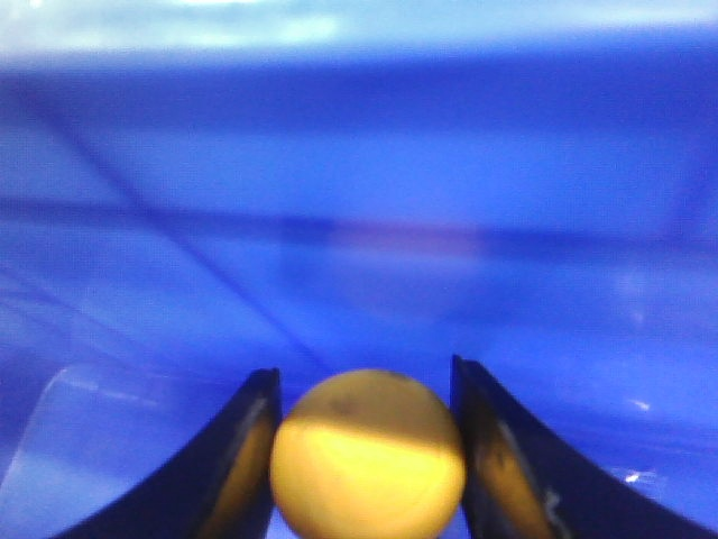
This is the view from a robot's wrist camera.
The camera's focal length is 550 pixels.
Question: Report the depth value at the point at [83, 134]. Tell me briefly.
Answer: About 7.2cm from the camera.

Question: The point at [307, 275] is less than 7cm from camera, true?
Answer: No

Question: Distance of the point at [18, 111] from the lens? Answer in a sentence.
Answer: The point at [18, 111] sits about 7.0cm away.

